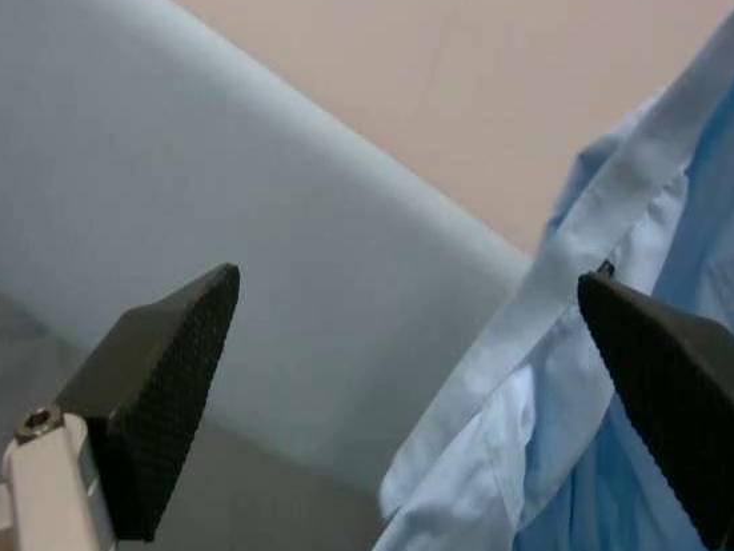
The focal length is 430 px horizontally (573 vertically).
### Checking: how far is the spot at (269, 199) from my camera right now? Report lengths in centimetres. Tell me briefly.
Roughly 29.3 centimeters.

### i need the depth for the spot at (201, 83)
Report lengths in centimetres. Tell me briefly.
Looks like 27.5 centimeters.

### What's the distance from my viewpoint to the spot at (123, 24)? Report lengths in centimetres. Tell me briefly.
It's roughly 26.3 centimeters from the lens.

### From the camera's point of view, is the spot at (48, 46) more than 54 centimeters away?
nope

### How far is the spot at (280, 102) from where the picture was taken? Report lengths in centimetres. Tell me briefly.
About 28.2 centimeters.

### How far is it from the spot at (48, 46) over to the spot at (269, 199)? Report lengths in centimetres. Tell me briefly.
Around 15.2 centimeters, point to point.

